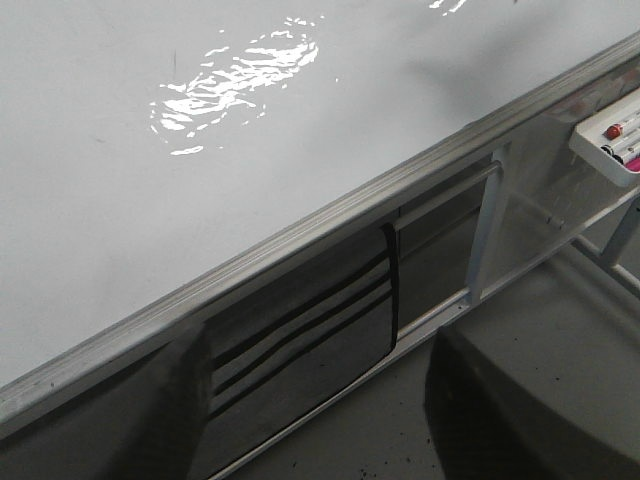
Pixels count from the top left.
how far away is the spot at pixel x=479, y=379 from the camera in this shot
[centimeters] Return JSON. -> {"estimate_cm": 8.9}
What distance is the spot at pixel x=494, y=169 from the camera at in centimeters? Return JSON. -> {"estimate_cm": 51.0}
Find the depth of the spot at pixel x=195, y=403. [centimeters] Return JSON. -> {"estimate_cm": 10.0}
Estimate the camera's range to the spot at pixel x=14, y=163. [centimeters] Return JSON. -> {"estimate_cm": 27.4}
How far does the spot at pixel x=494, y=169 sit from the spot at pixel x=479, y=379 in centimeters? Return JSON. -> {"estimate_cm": 45.3}
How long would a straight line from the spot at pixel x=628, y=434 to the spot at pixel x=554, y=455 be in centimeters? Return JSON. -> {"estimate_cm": 116.3}
